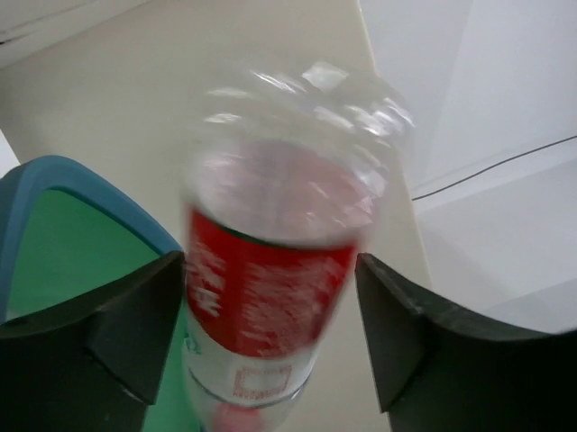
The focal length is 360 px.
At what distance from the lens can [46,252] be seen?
0.862 ft

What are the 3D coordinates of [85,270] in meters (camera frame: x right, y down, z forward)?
(-0.165, 0.043, 0.296)

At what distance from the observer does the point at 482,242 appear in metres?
1.09

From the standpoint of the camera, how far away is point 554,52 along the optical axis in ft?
3.41

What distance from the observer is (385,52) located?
1004 mm

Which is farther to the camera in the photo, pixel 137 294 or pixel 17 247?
pixel 17 247

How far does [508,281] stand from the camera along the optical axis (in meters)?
1.02

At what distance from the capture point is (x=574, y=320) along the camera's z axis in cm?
92.2

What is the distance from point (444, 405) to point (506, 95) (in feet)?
4.16

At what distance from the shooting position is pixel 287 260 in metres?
0.12

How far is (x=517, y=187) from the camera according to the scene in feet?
3.83

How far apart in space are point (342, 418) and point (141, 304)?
75.3 cm

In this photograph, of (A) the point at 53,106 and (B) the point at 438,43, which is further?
(B) the point at 438,43

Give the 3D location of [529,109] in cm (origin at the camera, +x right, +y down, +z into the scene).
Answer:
(77.3, -34.4, 109.1)

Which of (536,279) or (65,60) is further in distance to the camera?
(536,279)

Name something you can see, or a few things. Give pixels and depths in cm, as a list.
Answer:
- bottle [270,278]: 12.4 cm

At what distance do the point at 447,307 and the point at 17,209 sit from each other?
0.591 ft

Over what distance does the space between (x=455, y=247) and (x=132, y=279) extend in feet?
3.80
